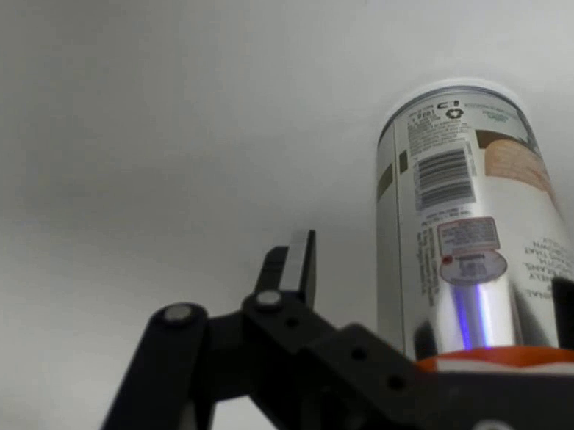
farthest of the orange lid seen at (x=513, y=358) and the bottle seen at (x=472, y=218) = the bottle
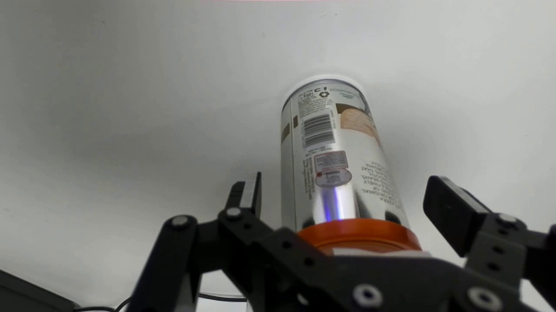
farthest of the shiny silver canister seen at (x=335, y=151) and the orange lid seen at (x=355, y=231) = the shiny silver canister
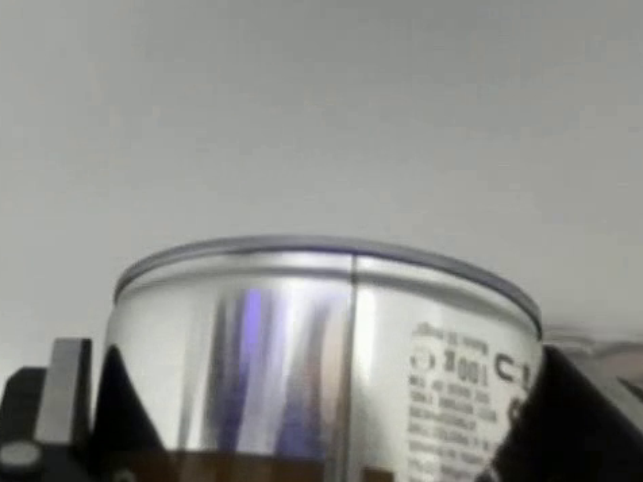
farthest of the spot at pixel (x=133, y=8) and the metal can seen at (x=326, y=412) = the spot at pixel (x=133, y=8)
